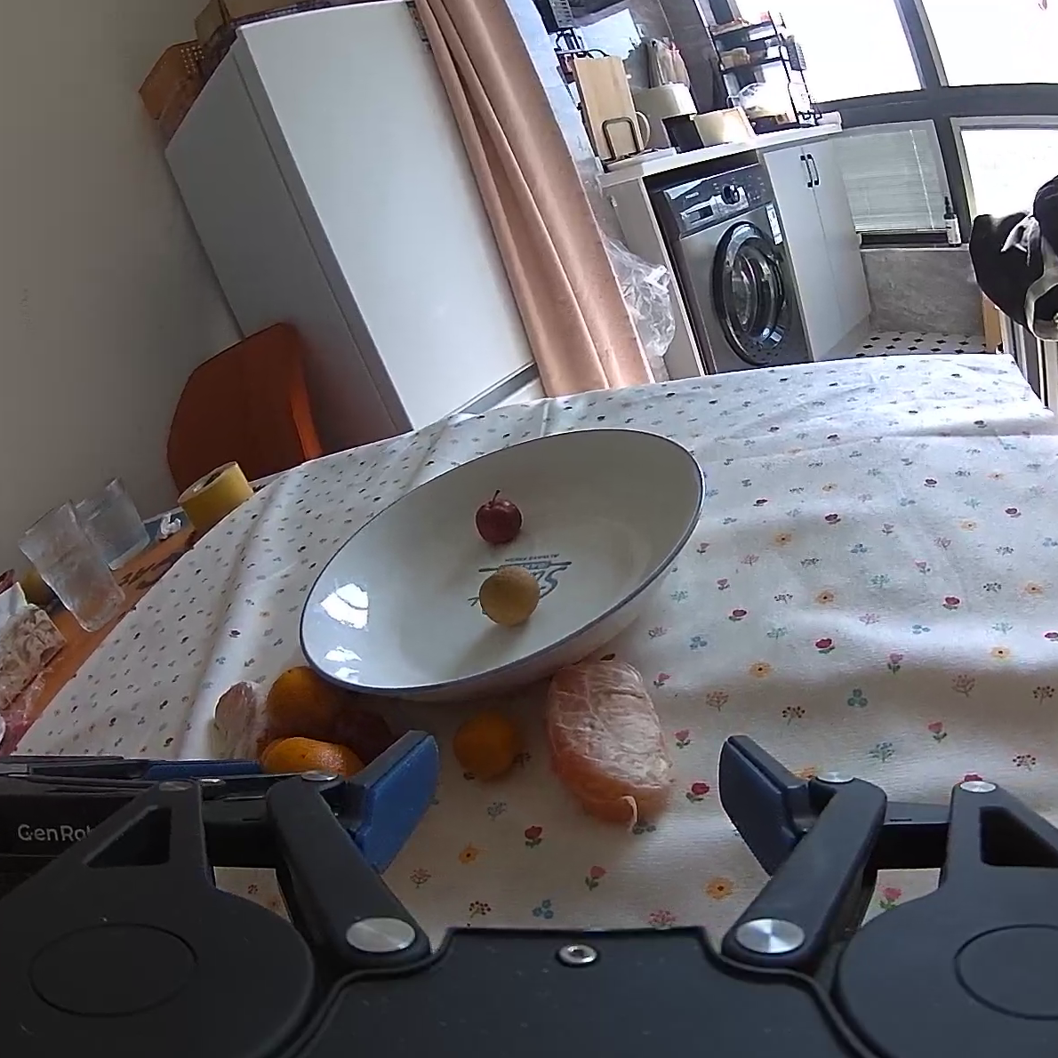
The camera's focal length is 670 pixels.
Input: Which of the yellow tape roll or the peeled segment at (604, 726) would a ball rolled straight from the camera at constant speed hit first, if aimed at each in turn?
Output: the peeled segment
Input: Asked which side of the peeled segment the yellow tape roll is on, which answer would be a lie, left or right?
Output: right
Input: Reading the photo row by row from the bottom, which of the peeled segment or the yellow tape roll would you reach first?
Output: the peeled segment
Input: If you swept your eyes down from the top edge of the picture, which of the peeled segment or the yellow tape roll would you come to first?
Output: the yellow tape roll
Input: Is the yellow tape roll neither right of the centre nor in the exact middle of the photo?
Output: yes
